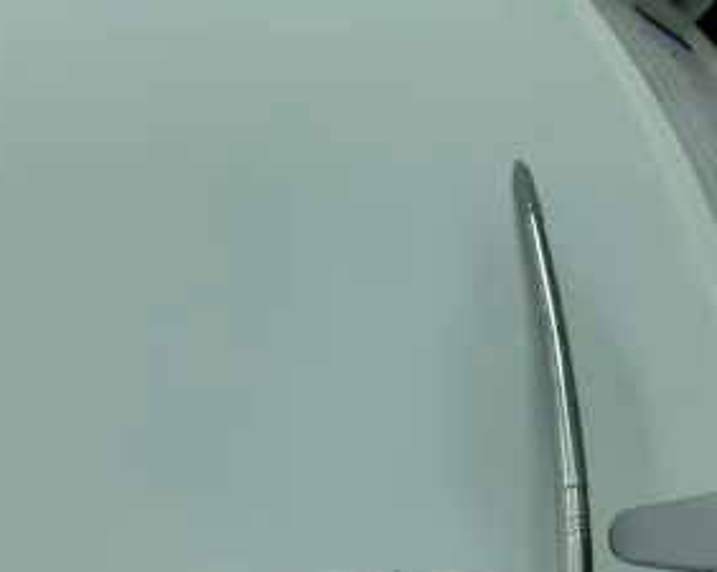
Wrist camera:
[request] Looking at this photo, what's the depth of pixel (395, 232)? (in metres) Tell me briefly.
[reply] 0.317m from the camera.
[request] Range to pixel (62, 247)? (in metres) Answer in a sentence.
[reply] It's 0.268m away.
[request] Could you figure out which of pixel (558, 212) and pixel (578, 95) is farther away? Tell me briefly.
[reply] Looks like pixel (578, 95).
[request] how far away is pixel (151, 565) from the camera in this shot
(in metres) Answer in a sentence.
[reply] It's 0.181m away.
